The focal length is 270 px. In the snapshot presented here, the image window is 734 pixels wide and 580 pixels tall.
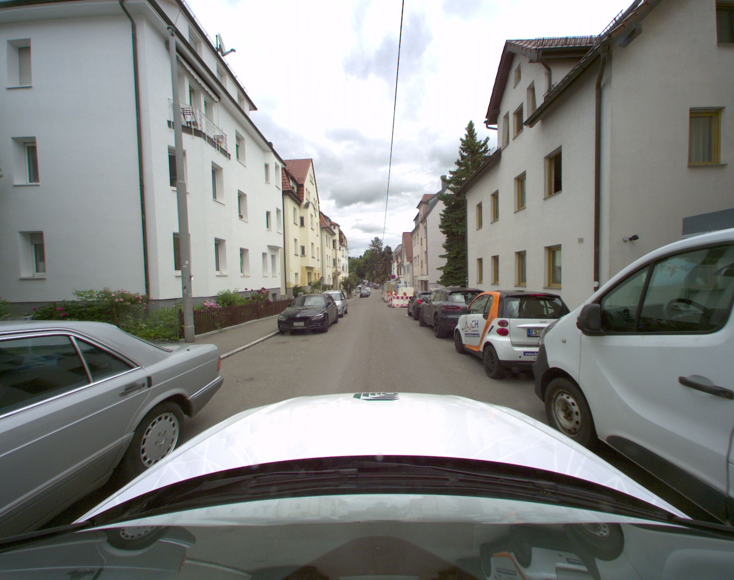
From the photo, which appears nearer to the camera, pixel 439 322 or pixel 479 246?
pixel 439 322

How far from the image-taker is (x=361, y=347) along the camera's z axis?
7.25m

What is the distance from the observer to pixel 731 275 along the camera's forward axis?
1.42m

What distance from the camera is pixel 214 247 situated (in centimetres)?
1163

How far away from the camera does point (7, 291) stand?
9.61 meters

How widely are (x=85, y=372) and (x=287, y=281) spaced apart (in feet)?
81.3

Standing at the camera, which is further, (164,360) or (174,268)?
(174,268)

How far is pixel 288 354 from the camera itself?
6.79 meters

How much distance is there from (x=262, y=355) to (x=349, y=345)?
7.34 ft

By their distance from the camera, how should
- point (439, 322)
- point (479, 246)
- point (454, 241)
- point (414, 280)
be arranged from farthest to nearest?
point (414, 280), point (454, 241), point (479, 246), point (439, 322)

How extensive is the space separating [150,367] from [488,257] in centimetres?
1379

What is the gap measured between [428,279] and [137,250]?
83.2 feet

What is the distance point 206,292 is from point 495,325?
1078 cm

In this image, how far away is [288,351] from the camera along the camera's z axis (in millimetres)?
7154

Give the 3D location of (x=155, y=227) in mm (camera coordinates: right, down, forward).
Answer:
(-7437, -2055, 9412)

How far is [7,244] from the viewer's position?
9.57 meters

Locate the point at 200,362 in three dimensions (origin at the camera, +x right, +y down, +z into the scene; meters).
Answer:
(-1.87, 0.80, 2.99)

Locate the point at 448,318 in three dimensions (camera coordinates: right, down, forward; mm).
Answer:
(2316, 892, 8285)

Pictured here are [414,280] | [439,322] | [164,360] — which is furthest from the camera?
[414,280]

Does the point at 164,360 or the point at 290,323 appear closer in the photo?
the point at 164,360

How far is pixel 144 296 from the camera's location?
8888 mm

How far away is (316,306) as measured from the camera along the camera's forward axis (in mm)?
10676

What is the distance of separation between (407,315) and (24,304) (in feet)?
53.1
